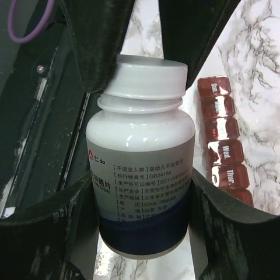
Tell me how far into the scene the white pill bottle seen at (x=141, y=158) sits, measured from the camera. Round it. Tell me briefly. The depth of the white pill bottle seen at (x=141, y=158) is 9 centimetres.
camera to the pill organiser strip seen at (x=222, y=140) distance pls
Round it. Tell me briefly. The distance between the lens and the pill organiser strip seen at (x=222, y=140) is 26 centimetres.
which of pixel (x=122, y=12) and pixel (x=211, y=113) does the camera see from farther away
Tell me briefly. Of pixel (x=122, y=12) and pixel (x=211, y=113), the one farther from the camera is pixel (x=211, y=113).
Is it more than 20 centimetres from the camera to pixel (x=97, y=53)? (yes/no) No.
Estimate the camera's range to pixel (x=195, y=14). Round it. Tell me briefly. In camera coordinates, pixel (x=195, y=14) has a depth of 9 centimetres.
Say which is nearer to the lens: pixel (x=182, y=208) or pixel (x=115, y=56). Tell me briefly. Between pixel (x=182, y=208) and pixel (x=115, y=56), the lens is nearest to pixel (x=115, y=56).
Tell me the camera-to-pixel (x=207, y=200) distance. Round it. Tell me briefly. The depth of pixel (x=207, y=200) is 9 centimetres.
